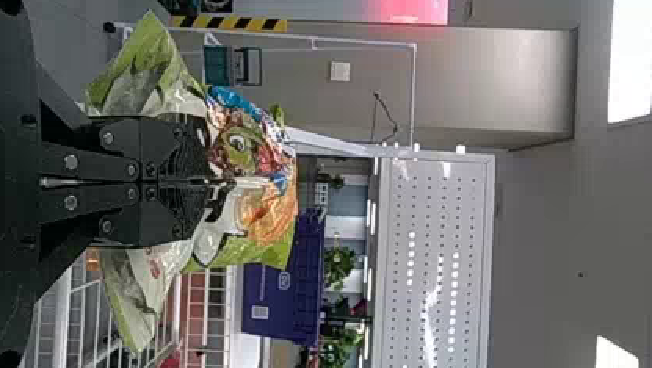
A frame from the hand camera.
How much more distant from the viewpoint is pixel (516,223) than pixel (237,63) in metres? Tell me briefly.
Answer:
Depth difference is 1.00 meters.
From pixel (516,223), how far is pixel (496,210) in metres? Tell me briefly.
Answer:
I get 0.37 meters.
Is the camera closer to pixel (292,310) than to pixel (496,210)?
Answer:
yep
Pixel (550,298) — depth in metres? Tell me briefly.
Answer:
2.32 meters from the camera.
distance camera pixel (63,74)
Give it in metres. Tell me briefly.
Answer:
Looks like 1.50 meters.
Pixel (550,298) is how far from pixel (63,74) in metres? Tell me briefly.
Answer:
Roughly 3.12 meters.
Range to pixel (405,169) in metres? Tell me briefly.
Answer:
0.57 meters or so.
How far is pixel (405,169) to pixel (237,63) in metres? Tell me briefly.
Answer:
~1.51 meters
